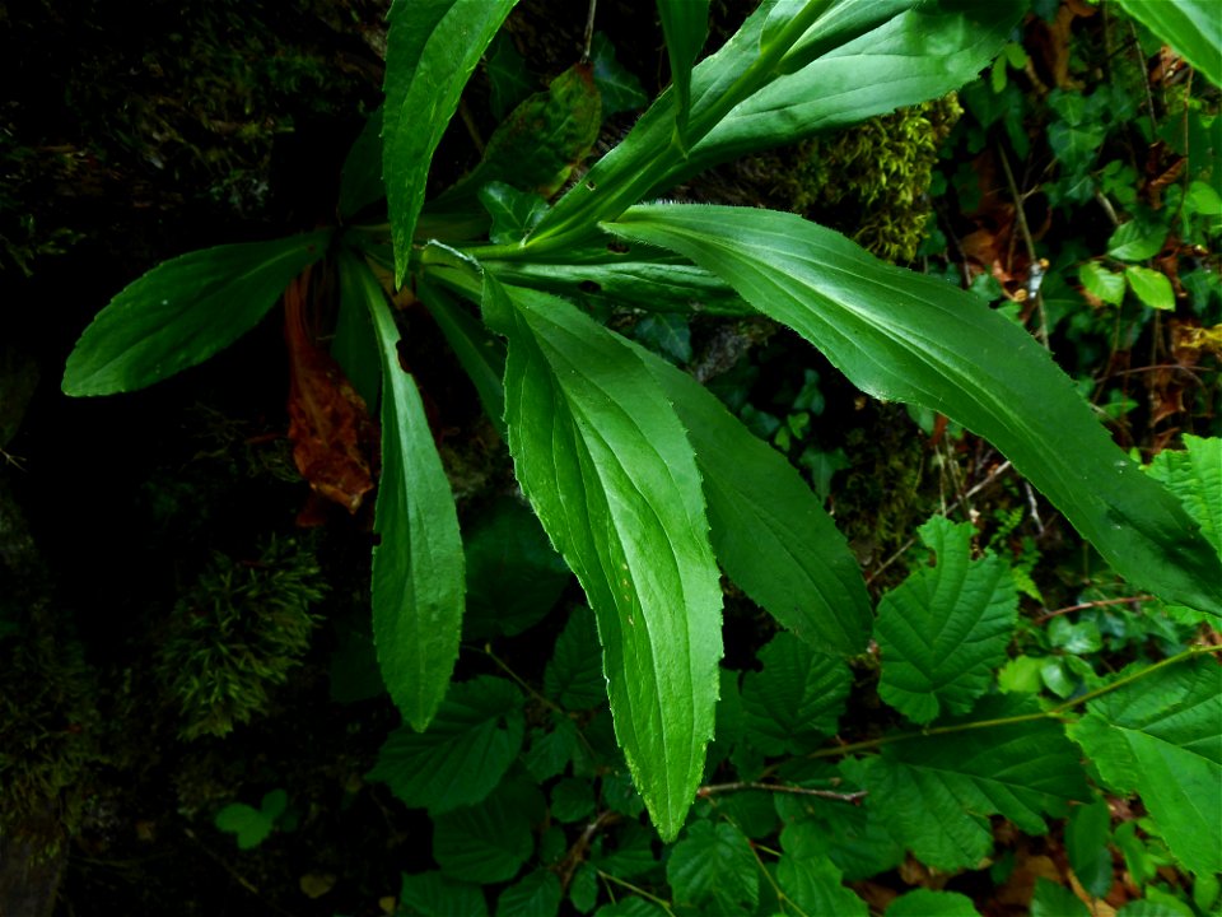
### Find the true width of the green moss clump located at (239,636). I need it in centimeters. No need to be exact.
4

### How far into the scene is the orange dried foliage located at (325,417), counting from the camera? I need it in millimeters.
265

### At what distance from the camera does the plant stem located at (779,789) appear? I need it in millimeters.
300

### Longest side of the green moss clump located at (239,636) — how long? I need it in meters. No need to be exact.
0.06

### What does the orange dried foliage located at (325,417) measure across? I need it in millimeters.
21

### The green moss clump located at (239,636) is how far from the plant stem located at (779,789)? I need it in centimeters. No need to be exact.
16

